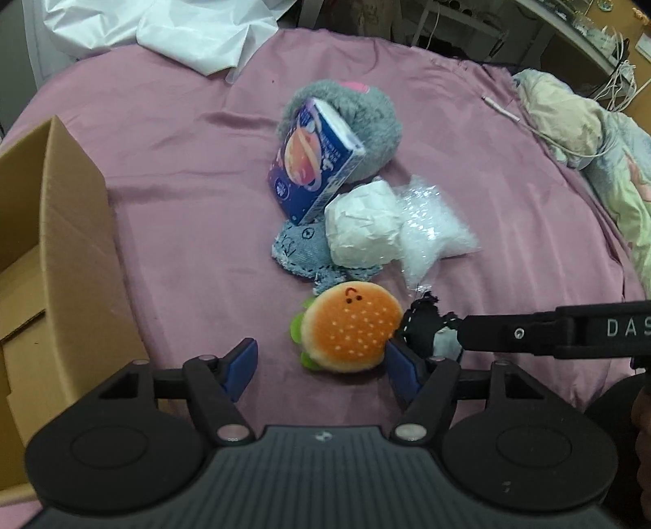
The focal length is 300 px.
The point at x=196, y=128 sits 238 mm from the camera.
Along the camera's viewing axis, the point at x=195, y=382 is 81 mm out.
Comparing the point at x=320, y=365 with the point at x=122, y=101, the nearer to the camera is the point at x=320, y=365.
Measured from the camera, the point at x=293, y=133 is 180 mm away.
The point at x=161, y=311 is at a depth of 167 mm.
The point at x=454, y=30 lies at roughly 711 mm from the camera.
The point at x=122, y=101 and the point at x=196, y=128 sit about 135 mm from each other.
Measured in 3D, the distance from the point at x=161, y=311 to the point at x=320, y=365 is 102 mm.
